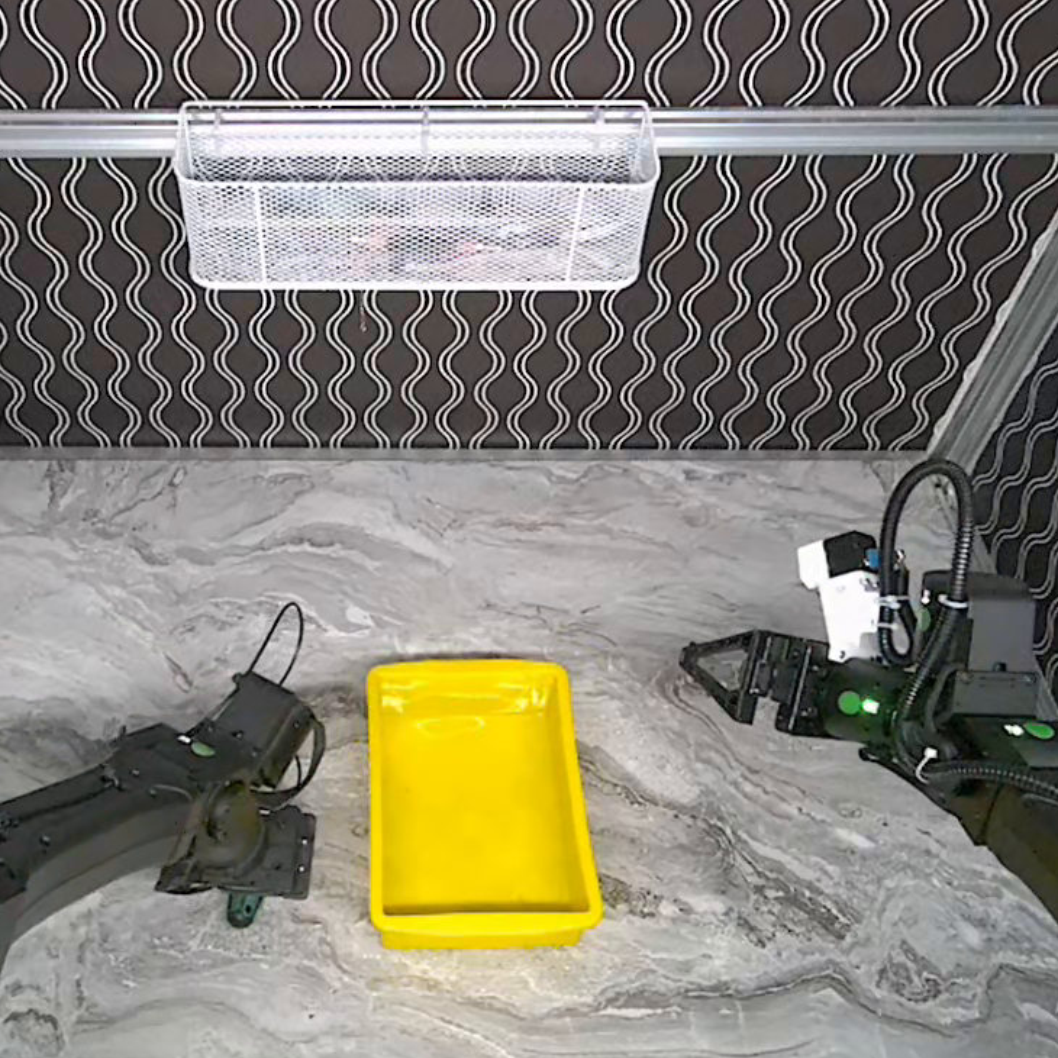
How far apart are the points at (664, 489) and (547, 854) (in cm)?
46.5
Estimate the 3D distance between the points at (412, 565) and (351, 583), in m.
0.07
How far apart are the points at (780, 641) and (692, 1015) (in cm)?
31.9
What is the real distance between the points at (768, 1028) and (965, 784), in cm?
33.5
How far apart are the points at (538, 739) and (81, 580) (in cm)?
49.3
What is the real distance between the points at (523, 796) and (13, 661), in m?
0.51
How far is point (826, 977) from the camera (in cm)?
86.8
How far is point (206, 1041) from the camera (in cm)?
83.8
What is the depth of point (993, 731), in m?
0.61
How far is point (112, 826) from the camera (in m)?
0.57
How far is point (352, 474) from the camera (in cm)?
121.6
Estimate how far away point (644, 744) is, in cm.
100.3
